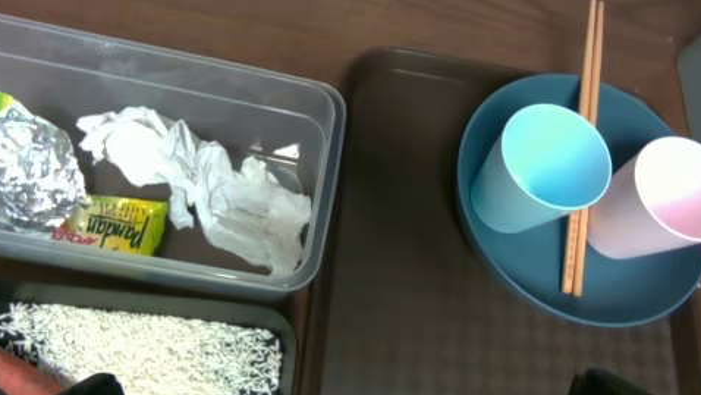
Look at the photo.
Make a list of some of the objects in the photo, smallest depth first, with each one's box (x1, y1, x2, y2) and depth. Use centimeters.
1. crumpled white tissue: [76, 107, 311, 276]; 33.7 cm
2. yellow snack wrapper: [53, 195, 169, 256]; 33.8 cm
3. blue cup: [471, 104, 612, 233]; 35.3 cm

